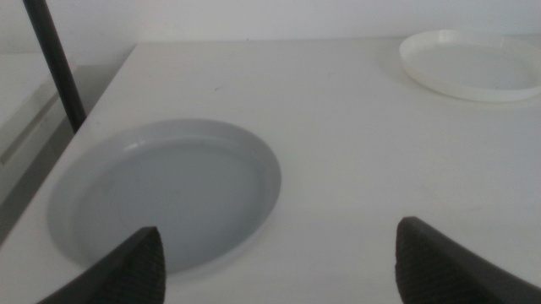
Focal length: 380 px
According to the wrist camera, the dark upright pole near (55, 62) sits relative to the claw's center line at 0.01 meters up.
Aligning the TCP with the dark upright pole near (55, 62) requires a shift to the left.
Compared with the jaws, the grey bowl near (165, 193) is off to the left.
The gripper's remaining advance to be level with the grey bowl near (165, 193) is 0.20 meters.
